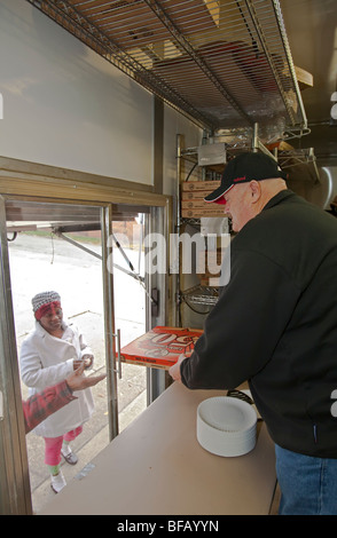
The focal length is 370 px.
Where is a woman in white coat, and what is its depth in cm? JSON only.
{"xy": [54, 369], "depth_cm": 274.3}
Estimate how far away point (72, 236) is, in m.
2.97
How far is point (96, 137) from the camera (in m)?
2.47
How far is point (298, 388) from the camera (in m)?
1.53
